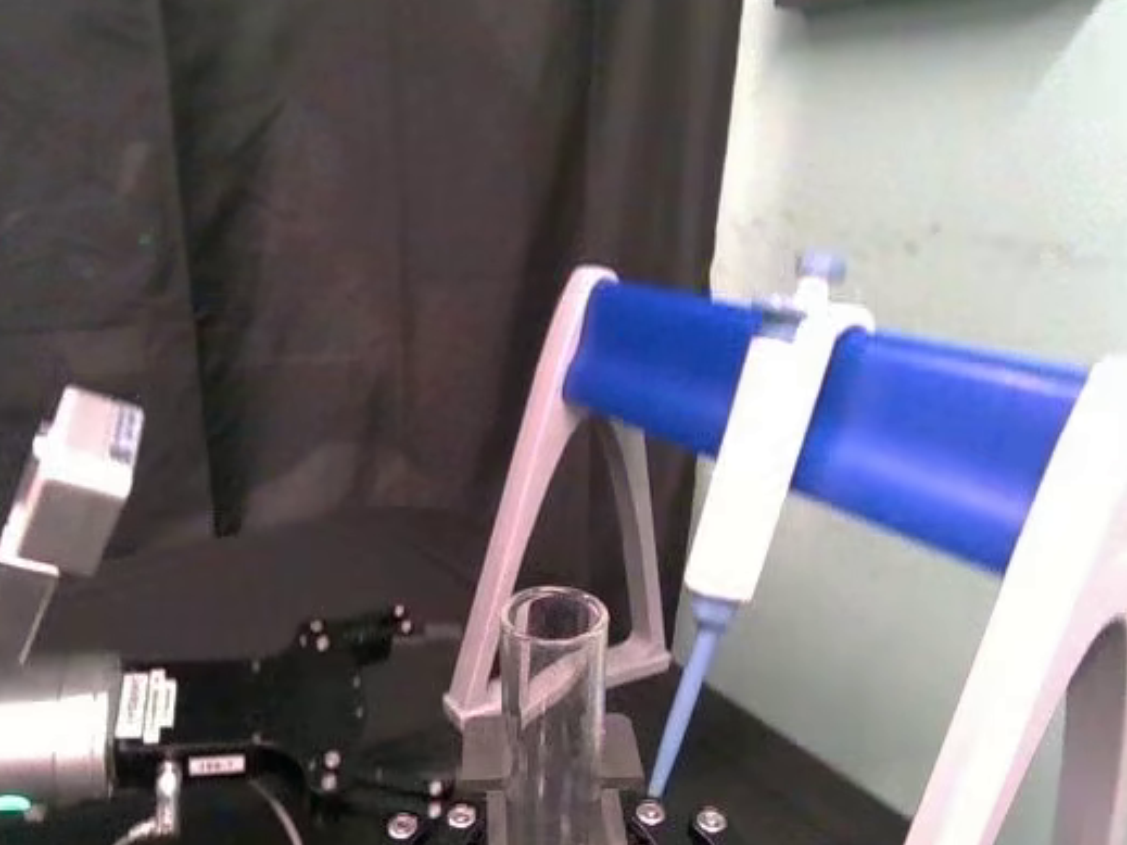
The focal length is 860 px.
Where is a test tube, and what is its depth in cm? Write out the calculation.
Pixel: (543, 787)
Edge pixels: (507, 751), (600, 751)
Size in the image = 600 - 507 = 93 px
Real size ≈ 1.5 cm
Depth = focal length * real size / size in the image = 860 * 1.5 / 93 = 13.9 cm
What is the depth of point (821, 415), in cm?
33.9
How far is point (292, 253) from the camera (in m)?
0.73
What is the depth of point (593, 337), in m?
0.47
